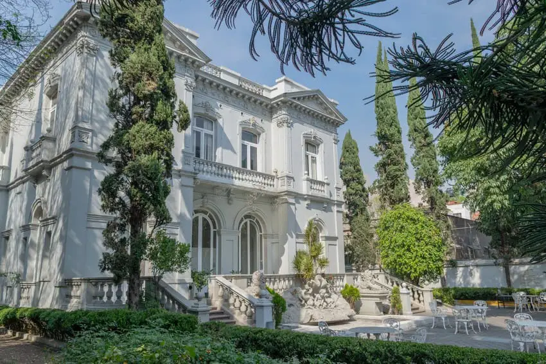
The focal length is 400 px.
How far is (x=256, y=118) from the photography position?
66.8ft

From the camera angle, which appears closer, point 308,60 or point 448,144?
point 308,60

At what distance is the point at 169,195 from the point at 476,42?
53.8ft

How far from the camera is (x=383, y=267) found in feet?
74.3

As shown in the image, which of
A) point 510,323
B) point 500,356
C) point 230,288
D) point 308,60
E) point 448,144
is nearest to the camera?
point 308,60

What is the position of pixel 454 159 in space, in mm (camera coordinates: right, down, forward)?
(1208, -147, 2682)

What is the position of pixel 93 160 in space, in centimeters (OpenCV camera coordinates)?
(-592, -71, 1329)

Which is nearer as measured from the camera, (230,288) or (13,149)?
(230,288)

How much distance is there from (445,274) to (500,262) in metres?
3.70

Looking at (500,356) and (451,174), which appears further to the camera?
(451,174)

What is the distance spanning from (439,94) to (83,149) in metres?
12.8

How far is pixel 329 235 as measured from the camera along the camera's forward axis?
71.2 ft

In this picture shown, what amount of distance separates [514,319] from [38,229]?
52.3ft

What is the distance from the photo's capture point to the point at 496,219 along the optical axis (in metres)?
19.8

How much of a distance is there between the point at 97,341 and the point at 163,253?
5.43 meters

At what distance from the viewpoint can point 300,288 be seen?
16562 mm

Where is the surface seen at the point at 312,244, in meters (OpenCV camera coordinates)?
(1.91, 3.00, 19.50)

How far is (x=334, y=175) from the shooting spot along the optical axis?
2298 cm

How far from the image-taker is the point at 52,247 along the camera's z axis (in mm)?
13031

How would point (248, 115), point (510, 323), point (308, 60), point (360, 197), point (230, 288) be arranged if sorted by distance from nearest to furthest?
point (308, 60) → point (510, 323) → point (230, 288) → point (248, 115) → point (360, 197)

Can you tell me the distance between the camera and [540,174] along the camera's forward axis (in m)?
2.39

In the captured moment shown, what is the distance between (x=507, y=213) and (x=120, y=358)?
1553 cm

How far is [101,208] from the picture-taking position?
12164 mm
